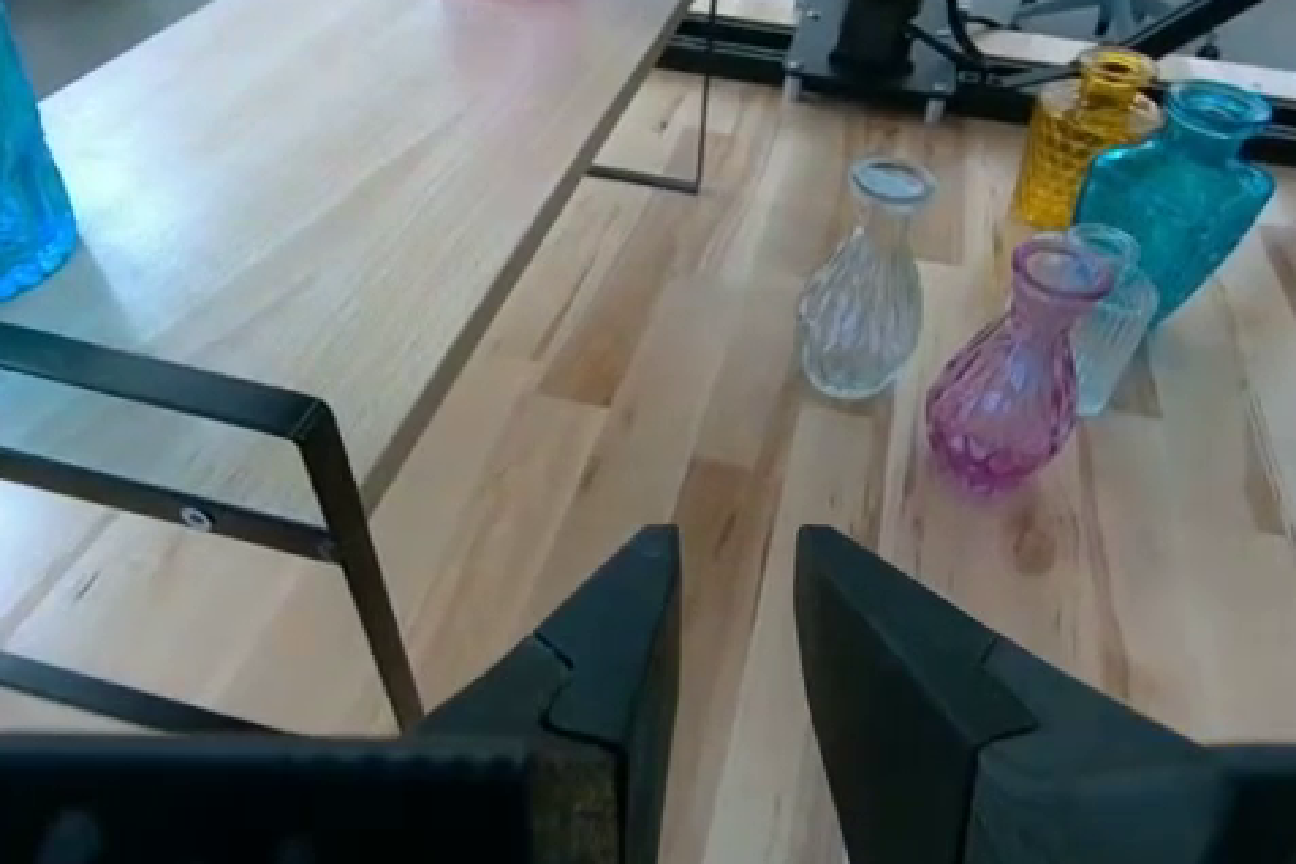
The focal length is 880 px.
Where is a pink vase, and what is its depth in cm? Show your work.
Location: (1003, 389)
Opposite edges: (957, 482), (1094, 257)
Apparent size = √((1094 − 957)² + (482 − 257)²) = 263 px
True size ≈ 11.1 cm
Depth = focal length × true size / apparent size = 880 × 11.1 / 263 = 37.1 cm
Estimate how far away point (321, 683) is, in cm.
31.7
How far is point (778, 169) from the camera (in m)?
0.594
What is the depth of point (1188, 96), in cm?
41.1
